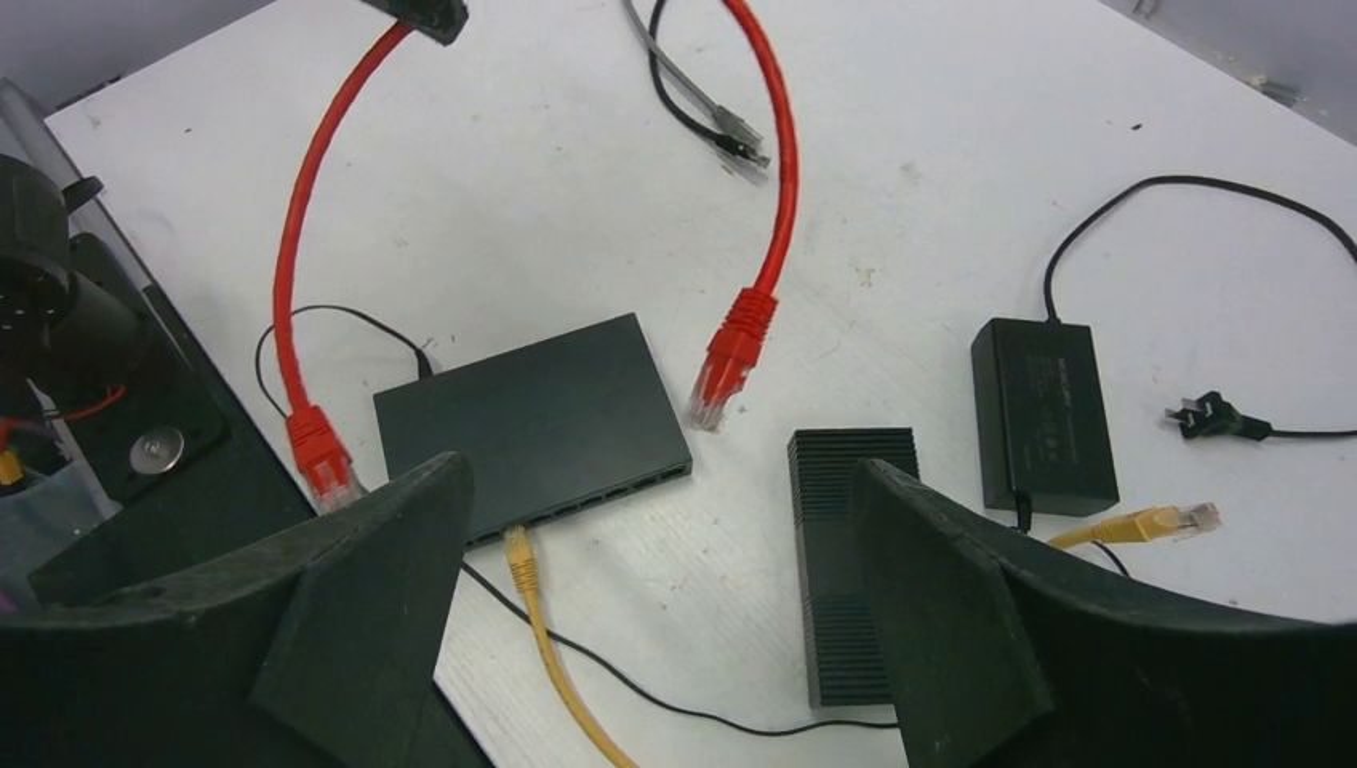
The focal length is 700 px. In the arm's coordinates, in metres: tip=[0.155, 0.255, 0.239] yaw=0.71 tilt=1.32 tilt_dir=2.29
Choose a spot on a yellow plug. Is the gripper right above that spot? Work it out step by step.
Yellow plug: at (1151, 524)
Spot straight below the gripper: (675, 613)
Gap right in the picture ≈ 0.177 m
Gap up in the picture ≈ 0.014 m
Picture right, in the arm's axes = (cos(yaw), sin(yaw)) = (cos(0.71), sin(0.71)) = (0.758, 0.652)
Picture up, in the arm's axes = (-sin(yaw), cos(yaw)) = (-0.652, 0.758)
Move = gap right × picture right + gap up × picture up = 0.177 × (0.758, 0.652) + 0.014 × (-0.652, 0.758) = (0.125, 0.126) m
Target = tip + move = (0.155, 0.255) + (0.125, 0.126) = (0.280, 0.381) m
Distance to move = √(0.125² + 0.126²) = 0.177 m
Lined up (within 0.02 m)? 0.177 ≥ 0.02, so no
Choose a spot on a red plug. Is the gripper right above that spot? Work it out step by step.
Red plug: at (736, 343)
Spot straight below the gripper: (675, 613)
Gap right in the picture ≈ 0.020 m
Gap up in the picture ≈ 0.043 m
Picture right, in the arm's axes = (cos(yaw), sin(yaw)) = (cos(0.71), sin(0.71)) = (0.758, 0.652)
Picture up, in the arm's axes = (-sin(yaw), cos(yaw)) = (-0.652, 0.758)
Move = gap right × picture right + gap up × picture up = 0.020 × (0.758, 0.652) + 0.043 × (-0.652, 0.758) = (-0.013, 0.046) m
Target = tip + move = (0.155, 0.255) + (-0.013, 0.046) = (0.142, 0.301) m
Distance to move = √((-0.013)² + 0.046²) = 0.048 m
Lined up (within 0.02 m)? 0.048 ≥ 0.02, so no
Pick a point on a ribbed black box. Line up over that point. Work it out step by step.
Ribbed black box: at (845, 668)
Spot straight below the gripper: (675, 613)
Gap right in the picture ≈ 0.082 m
Gap up in the picture ≈ -0.029 m
Picture right, in the arm's axes = (cos(yaw), sin(yaw)) = (cos(0.71), sin(0.71)) = (0.758, 0.652)
Picture up, in the arm's axes = (-sin(yaw), cos(yaw)) = (-0.652, 0.758)
Move = gap right × picture right + gap up × picture up = 0.082 × (0.758, 0.652) + (-0.029) × (-0.652, 0.758) = (0.081, 0.031) m
Target = tip + move = (0.155, 0.255) + (0.081, 0.031) = (0.236, 0.286) m
Distance to move = √(0.081² + 0.031²) = 0.087 m
Lined up before the move (within 0.02 m)? 0.087 ≥ 0.02, so no
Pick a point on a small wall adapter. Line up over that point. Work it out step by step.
Small wall adapter: at (1048, 472)
Spot straight below the gripper: (675, 613)
Gap right in the picture ≈ 0.196 m
Gap up in the picture ≈ 0.065 m
Picture right, in the arm's axes = (cos(yaw), sin(yaw)) = (cos(0.71), sin(0.71)) = (0.758, 0.652)
Picture up, in the arm's axes = (-sin(yaw), cos(yaw)) = (-0.652, 0.758)
Move = gap right × picture right + gap up × picture up = 0.196 × (0.758, 0.652) + 0.065 × (-0.652, 0.758) = (0.106, 0.177) m
Target = tip + move = (0.155, 0.255) + (0.106, 0.177) = (0.261, 0.432) m
Distance to move = √(0.106² + 0.177²) = 0.206 m
Lined up before the move (within 0.02 m)? 0.206 ≥ 0.02, so no
